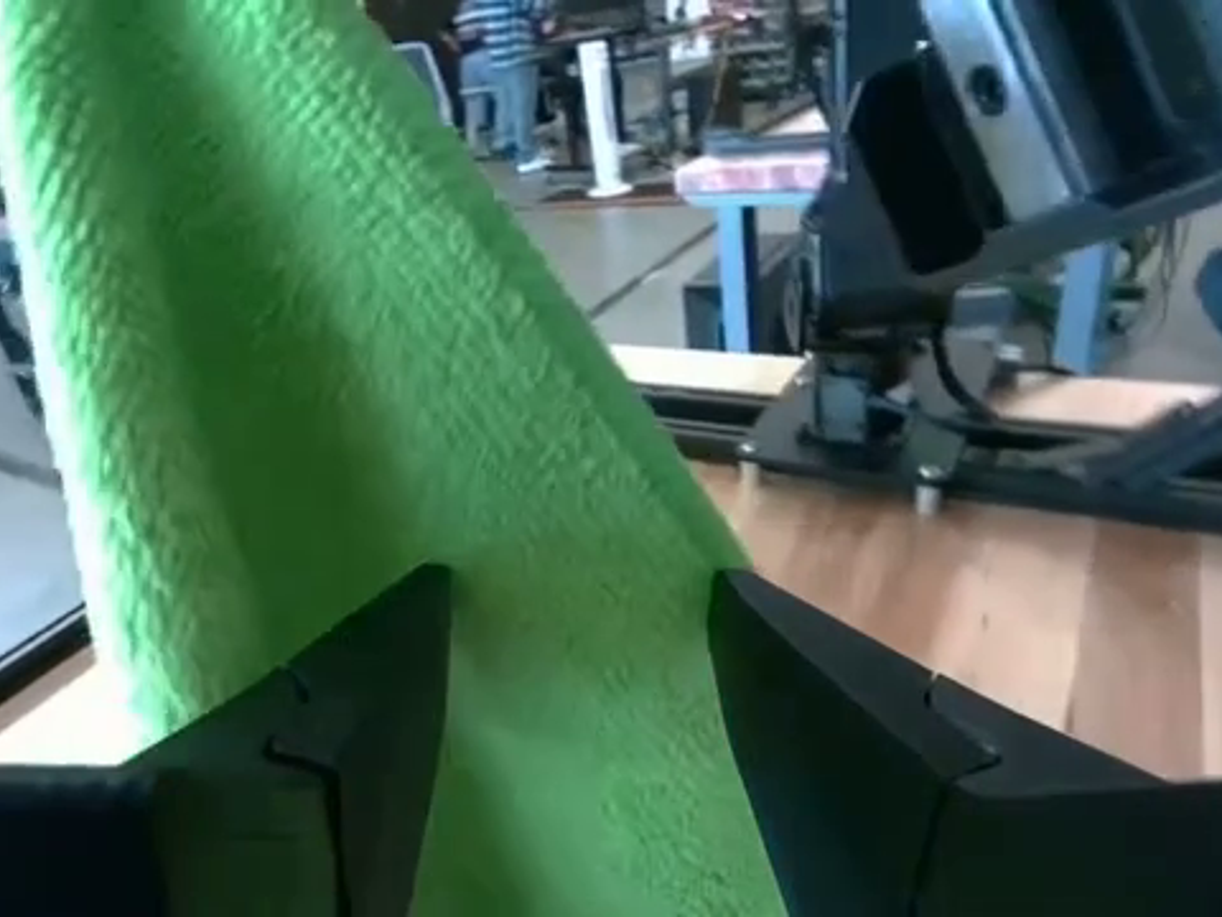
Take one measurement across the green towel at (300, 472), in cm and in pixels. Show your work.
Real size: about 7.4 cm
Edge pixels: (69, 513), (646, 411)
Apparent size = sqrt((646 - 69)^2 + (513 - 411)^2) = 586 px
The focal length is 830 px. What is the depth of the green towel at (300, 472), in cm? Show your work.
Depth = focal length * real size / apparent size = 830 * 7.4 / 586 = 10.5 cm
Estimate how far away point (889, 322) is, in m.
0.47
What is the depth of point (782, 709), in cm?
8.5
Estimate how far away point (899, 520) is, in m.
0.48
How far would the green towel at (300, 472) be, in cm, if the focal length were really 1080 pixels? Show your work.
Depth = focal length * real size / apparent size = 1080 * 7.4 / 586 = 13.6 cm
